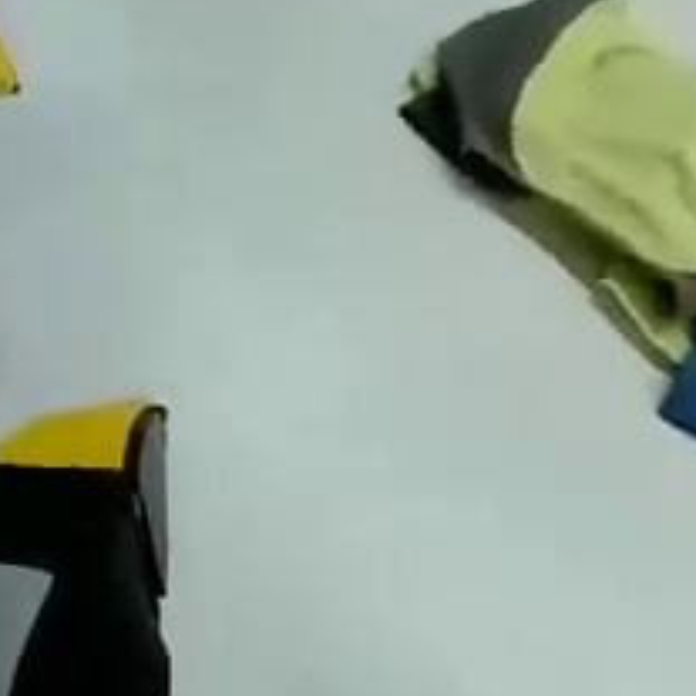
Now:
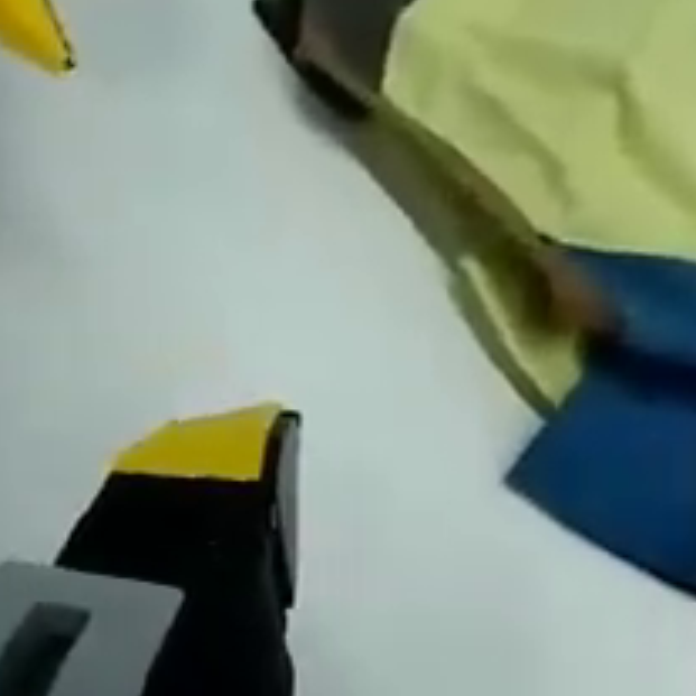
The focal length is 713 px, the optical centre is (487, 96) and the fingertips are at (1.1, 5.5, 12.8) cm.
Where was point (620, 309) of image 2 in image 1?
out of view
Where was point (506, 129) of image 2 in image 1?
[610, 197]
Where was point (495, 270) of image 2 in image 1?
[633, 287]
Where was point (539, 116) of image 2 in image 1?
[628, 186]
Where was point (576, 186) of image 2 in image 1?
[665, 232]
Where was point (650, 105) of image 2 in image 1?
out of view
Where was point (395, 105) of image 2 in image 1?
[535, 185]
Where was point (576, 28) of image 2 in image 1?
[642, 123]
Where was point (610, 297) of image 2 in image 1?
out of view
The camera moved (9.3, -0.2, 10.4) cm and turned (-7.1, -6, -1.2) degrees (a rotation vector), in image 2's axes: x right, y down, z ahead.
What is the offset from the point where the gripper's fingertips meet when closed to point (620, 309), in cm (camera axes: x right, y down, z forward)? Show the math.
In image 1: out of view, so can't triangulate
Depth by eye ≈ 18.7 cm
Right of the camera ≈ 3.6 cm
Down from the camera ≈ 5.8 cm
Offset = (right, down, depth) − fingertips = (3.6, 5.8, 18.7) − (1.1, 5.5, 12.8) = (2.5, 0.3, 5.9) cm
Would closing now pinch that exact spot? no
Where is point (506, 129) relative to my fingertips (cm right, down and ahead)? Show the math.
In image 1: (610, 197)
Lens distortion: small
With the camera's turn undone = (610, 197) rotated by (7.1, 6, 1.2) degrees = (686, 113)
Shift in x = 686 − 506 = 180 px
Pixels from centre = 686 − 487 = 199 px
Depth = (focal length × move right − pixels from centre × move ahead) / shift = (713 × 9.3 − 199 × 10.4) / 180 = (6630.9 − 2069.6) / 180 = 4561.3 / 180 = 25.3 cm
Right of the camera = (x − centre x) × depth / focal length = (506 − 487) × 25.3 / 713 = 0.7 cm
Down from the camera = (y − centre y) × depth / focal length = (129 − 96) × 25.3 / 713 = 1.2 cm
Offset = (right, down, depth) − fingertips = (0.7, 1.2, 25.3) − (1.1, 5.5, 12.8) = (-0.4, -4.3, 12.5) cm
Would closing now pinch that exact spot? no
